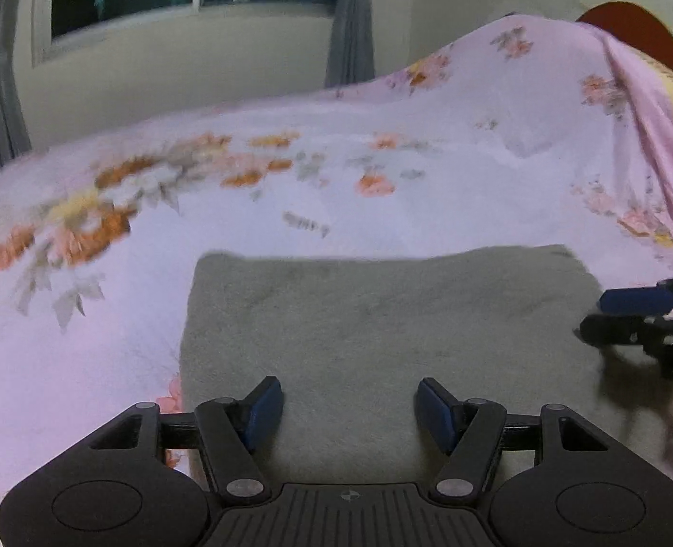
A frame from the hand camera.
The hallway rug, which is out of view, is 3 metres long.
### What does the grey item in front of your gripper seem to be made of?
It seems to be made of soft fabric, like a towel.

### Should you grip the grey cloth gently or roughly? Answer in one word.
Gently

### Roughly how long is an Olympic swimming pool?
An Olympic swimming pool is 50 metres long.

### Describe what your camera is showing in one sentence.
A black gripper is in front of a grey cloth lying on a pale pink floral bedspread, with part of another dark device at the right and a window and curtains behind.

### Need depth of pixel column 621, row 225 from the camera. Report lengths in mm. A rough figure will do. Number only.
430

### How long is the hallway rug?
3 metres

